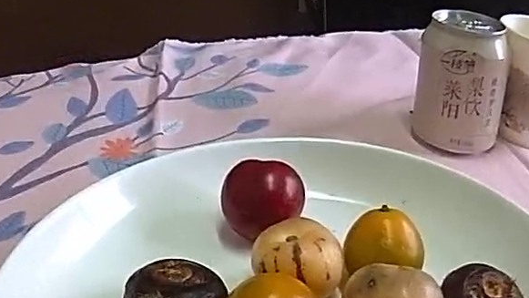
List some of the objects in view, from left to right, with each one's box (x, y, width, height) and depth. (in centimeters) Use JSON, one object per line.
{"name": "red cherry tomato", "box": [220, 159, 85, 82], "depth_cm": 26.4}
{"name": "beige round fruit", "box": [343, 206, 82, 66], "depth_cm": 22.8}
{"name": "beverage can", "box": [412, 10, 97, 144], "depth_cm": 32.1}

